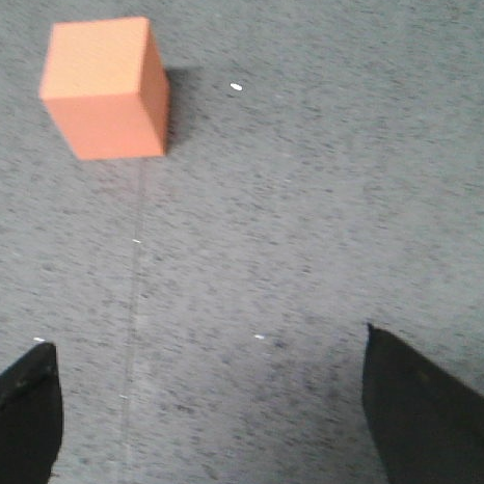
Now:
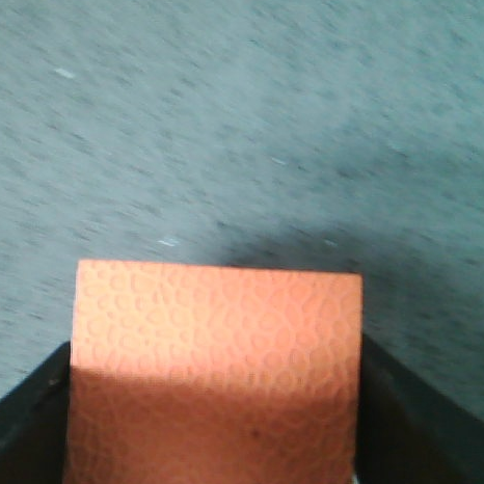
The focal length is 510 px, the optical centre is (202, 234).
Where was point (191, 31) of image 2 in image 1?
out of view
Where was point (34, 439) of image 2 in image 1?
on the gripper
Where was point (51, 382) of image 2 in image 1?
on the gripper
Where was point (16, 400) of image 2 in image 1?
on the gripper
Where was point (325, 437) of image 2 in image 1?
on the gripper
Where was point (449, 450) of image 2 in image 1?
on the gripper
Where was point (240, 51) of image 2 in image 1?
out of view
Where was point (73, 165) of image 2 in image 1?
out of view
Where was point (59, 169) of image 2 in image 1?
out of view
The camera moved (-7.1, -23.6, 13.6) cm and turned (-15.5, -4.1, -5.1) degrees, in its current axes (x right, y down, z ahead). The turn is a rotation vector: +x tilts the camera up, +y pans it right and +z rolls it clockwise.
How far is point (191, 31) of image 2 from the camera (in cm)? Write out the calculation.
Same point in image 1: out of view, so can't triangulate
Depth ≈ 23.5 cm
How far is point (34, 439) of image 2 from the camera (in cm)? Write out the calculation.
Same point in image 1: it moves with the camera, so can't triangulate
Depth ≈ 7.9 cm
